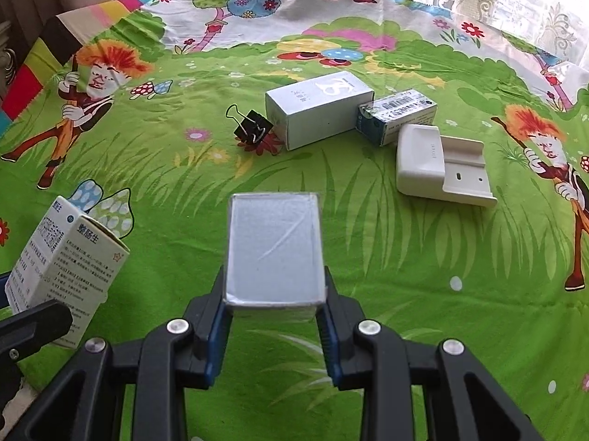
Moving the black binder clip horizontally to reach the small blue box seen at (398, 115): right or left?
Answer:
Right
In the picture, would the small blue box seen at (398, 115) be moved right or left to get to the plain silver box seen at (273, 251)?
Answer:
Left
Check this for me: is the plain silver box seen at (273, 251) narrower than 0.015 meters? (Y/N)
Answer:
N
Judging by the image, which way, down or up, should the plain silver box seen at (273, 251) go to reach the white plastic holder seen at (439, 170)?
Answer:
Up
